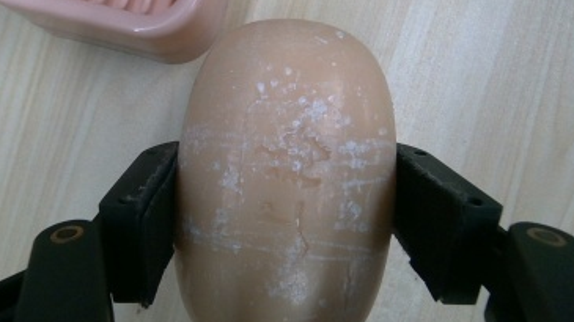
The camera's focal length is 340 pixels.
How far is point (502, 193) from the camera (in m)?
0.142
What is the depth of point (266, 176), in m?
0.073
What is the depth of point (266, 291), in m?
0.071
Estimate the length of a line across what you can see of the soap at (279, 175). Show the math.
True size ≈ 5.1 cm
Opposite edges: (178, 174), (393, 178)
Size in pixels = √((393 − 178)² + (178 − 174)²) = 215 px
